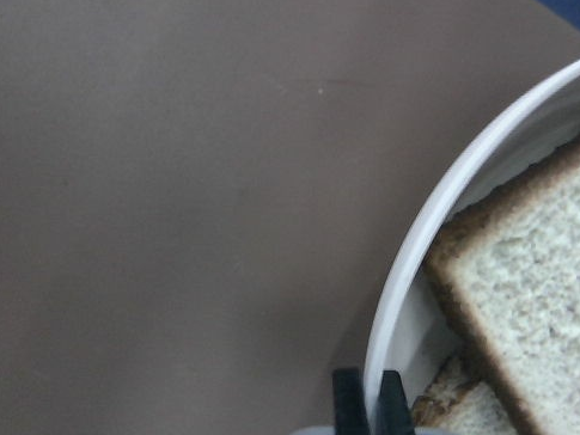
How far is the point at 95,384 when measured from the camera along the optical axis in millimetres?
213

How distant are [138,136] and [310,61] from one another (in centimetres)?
6.5

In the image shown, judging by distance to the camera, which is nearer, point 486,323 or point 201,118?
point 486,323

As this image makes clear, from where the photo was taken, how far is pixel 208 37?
0.187m

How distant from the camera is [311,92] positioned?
0.195 m

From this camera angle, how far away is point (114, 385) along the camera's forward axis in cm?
21.4

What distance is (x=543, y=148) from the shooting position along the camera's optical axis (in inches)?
6.31

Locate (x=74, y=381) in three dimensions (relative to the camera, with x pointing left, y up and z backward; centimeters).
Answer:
(8.0, -6.1, -21.2)

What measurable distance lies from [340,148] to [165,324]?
0.302ft

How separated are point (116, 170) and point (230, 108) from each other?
0.045m

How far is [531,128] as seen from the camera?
0.157m

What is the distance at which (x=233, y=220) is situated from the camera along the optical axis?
203 millimetres

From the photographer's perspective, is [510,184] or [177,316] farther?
[177,316]

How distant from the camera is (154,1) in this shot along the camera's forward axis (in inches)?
7.15

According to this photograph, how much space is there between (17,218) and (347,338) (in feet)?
0.419

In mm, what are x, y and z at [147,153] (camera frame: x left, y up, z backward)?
(49, 22, -194)

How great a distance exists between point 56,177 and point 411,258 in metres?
0.123

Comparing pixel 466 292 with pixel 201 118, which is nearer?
pixel 466 292

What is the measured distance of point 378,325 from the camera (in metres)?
0.145

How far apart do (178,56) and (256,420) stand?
0.143m

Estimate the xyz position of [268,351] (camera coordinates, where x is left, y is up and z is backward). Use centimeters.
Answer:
(0.8, -5.2, -21.8)
